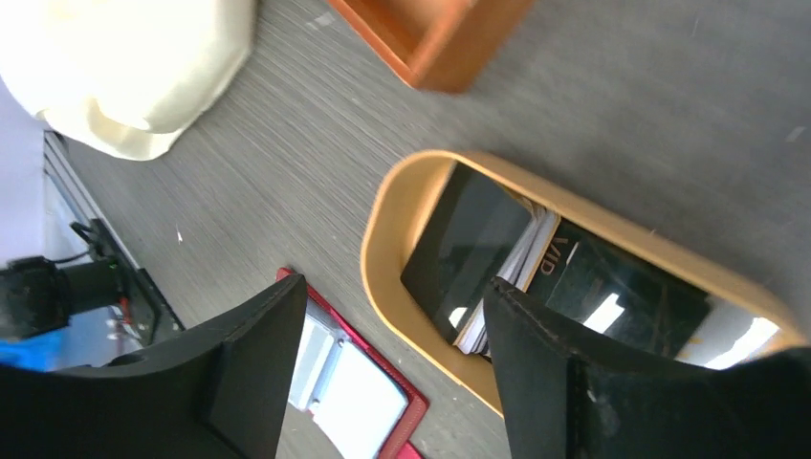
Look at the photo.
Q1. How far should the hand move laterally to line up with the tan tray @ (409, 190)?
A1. Right 0.3 inches.

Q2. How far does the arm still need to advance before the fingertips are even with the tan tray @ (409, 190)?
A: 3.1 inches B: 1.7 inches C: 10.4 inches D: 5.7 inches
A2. A

